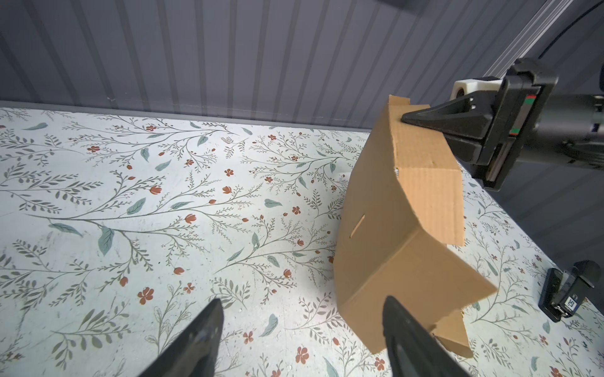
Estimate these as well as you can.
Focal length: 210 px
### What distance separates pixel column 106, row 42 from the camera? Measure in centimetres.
The camera is 36.2 centimeters from pixel column 106, row 42.

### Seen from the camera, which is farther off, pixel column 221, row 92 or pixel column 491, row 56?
Pixel column 491, row 56 is the farther one.

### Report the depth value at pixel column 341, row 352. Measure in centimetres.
I'd estimate 27.0 centimeters.

